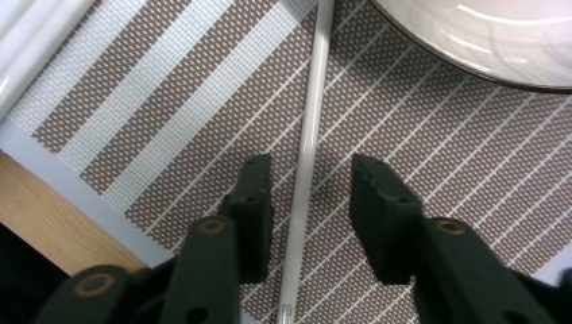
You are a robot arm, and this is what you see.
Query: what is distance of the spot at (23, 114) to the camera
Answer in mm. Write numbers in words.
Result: One hundred eleven millimetres.
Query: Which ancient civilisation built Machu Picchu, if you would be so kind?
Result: The Inca
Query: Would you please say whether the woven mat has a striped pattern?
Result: Yes, it's striped.
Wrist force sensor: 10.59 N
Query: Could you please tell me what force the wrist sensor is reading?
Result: 10.59 N
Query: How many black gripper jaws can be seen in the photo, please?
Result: There are two black gripper jaws.
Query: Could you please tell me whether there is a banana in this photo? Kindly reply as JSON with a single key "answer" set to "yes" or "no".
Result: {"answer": "no"}
